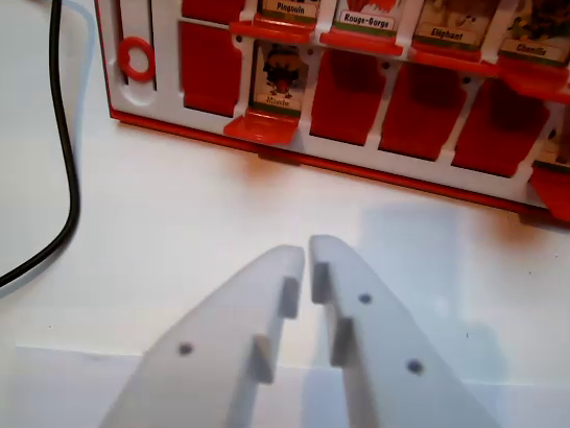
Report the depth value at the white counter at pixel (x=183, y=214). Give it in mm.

Looks like 181 millimeters.

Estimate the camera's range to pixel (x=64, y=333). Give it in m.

Roughly 0.171 meters.

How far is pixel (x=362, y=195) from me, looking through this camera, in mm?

Its depth is about 179 millimeters.

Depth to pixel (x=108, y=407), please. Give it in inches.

I'd estimate 6.3 inches.

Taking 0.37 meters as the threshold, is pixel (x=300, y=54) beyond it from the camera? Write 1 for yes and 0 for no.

0

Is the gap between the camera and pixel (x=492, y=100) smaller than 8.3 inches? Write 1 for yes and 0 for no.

1

